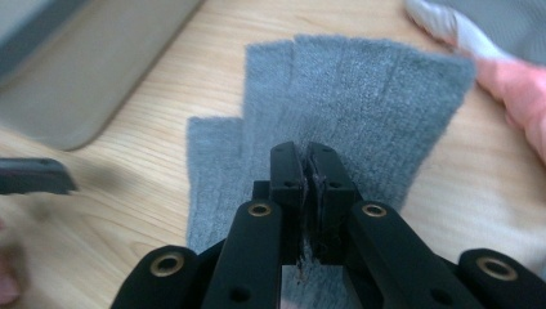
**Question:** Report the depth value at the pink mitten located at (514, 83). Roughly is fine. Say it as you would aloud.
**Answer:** One hundred forty-five millimetres.

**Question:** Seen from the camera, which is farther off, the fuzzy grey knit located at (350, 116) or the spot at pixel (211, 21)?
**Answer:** The spot at pixel (211, 21).

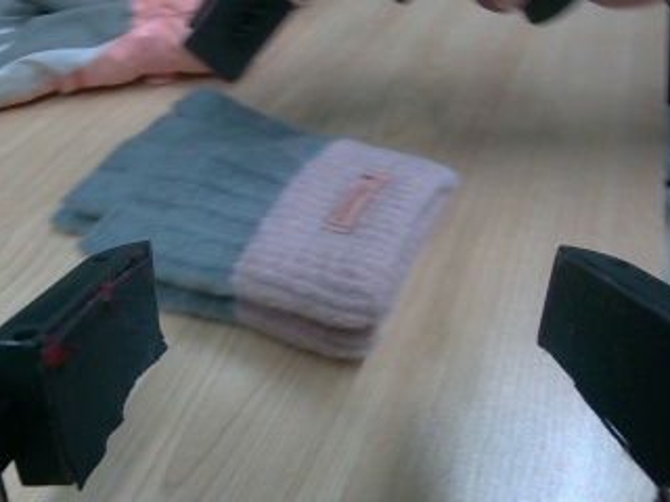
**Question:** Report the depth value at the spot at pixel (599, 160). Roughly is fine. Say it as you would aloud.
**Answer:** Two hundred twenty-eight millimetres.

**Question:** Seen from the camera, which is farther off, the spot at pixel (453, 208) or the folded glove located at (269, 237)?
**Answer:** The spot at pixel (453, 208).

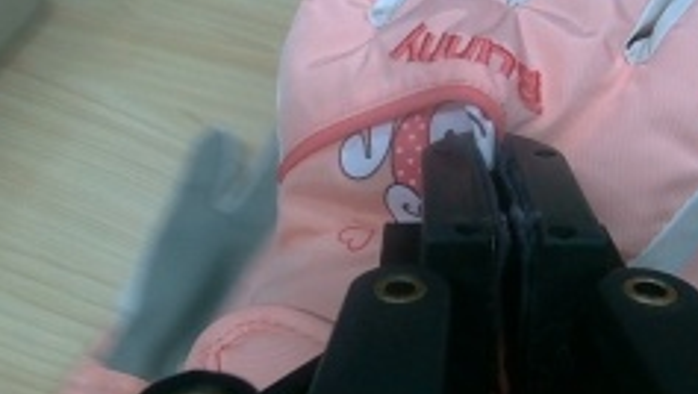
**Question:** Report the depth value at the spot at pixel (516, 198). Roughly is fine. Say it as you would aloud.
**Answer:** Eighty-nine millimetres.

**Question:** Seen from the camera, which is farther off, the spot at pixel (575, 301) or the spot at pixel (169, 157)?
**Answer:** The spot at pixel (169, 157).

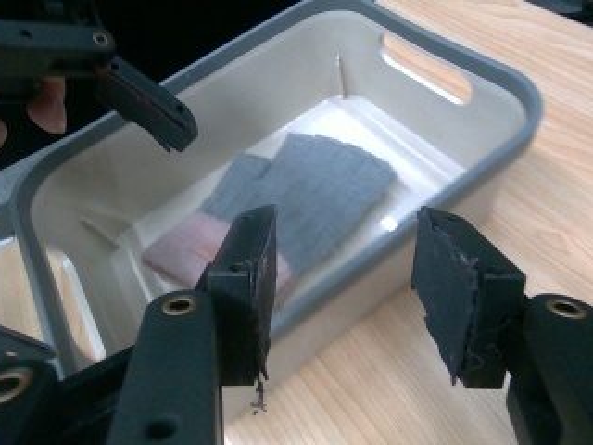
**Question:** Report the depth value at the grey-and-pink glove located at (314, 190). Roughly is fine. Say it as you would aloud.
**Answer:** Three hundred five millimetres.

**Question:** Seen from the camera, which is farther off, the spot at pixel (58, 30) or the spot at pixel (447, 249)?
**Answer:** The spot at pixel (58, 30).

